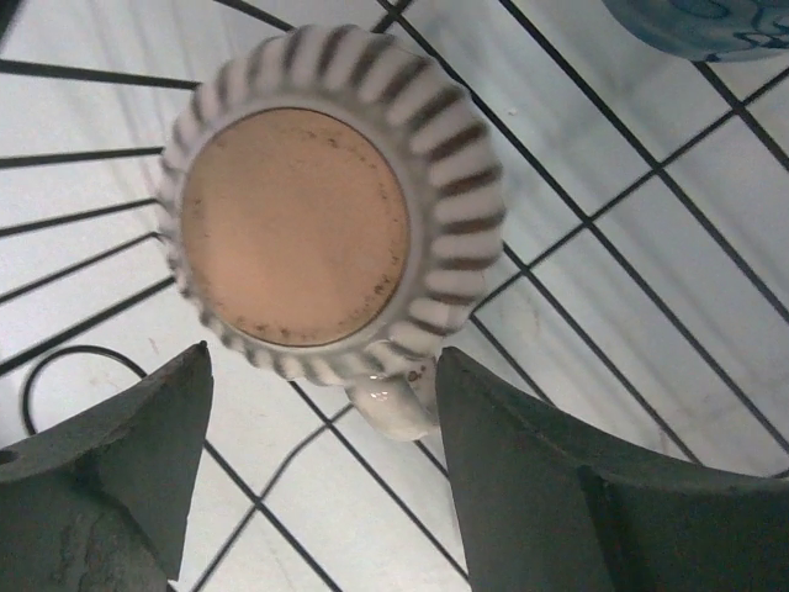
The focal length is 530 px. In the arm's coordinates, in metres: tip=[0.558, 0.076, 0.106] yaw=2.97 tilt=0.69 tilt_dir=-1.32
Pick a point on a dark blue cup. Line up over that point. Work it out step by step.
Dark blue cup: pixel (699, 30)
Spot straight below the gripper: (323, 356)
Error right in the picture ~ 0.089 m
Error up in the picture ~ 0.085 m
Picture right, in the arm's axes = (cos(yaw), sin(yaw)) = (cos(2.97), sin(2.97)) = (-0.985, 0.171)
Picture up, in the arm's axes = (-sin(yaw), cos(yaw)) = (-0.171, -0.985)
Move = error right * picture right + error up * picture up = 0.089 * (-0.985, 0.171) + 0.085 * (-0.171, -0.985) = (-0.102, -0.069) m
New position = tip + move = (0.558, 0.076) + (-0.102, -0.069) = (0.456, 0.007) m
Length of the move = sqrt((-0.102)**2 + (-0.069)**2) = 0.123 m
Lined up already (within 0.02 m)? 0.123 >= 0.02, so no
